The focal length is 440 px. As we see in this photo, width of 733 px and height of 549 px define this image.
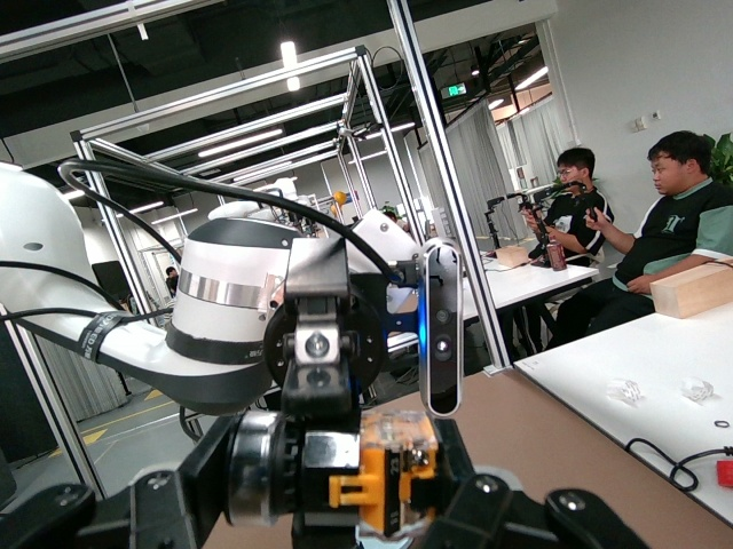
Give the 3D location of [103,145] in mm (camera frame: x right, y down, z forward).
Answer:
(-1061, -522, 1754)

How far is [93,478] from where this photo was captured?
45.19 inches

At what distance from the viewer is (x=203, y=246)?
1.035 ft

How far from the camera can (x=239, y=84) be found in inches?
66.66

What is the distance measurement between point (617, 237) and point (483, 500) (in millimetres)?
2448

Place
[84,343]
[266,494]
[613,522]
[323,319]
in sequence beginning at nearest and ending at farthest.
[613,522] → [266,494] → [323,319] → [84,343]

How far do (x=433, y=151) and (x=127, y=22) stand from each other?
804 millimetres

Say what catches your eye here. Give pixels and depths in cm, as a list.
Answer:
- switch (389, 474): 12.7 cm

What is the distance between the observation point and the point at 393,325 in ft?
0.788

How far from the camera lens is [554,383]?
1.068 metres

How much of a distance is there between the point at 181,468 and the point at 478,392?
1.115m

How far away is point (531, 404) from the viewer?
101.5cm

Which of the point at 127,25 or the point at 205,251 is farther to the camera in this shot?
the point at 127,25

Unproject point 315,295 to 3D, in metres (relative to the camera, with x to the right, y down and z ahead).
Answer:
(-0.020, 0.007, 0.163)

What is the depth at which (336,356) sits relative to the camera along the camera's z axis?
159mm

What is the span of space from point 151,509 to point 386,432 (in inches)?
2.59

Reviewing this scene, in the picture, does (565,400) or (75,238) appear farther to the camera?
(565,400)

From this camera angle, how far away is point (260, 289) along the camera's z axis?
0.309 meters
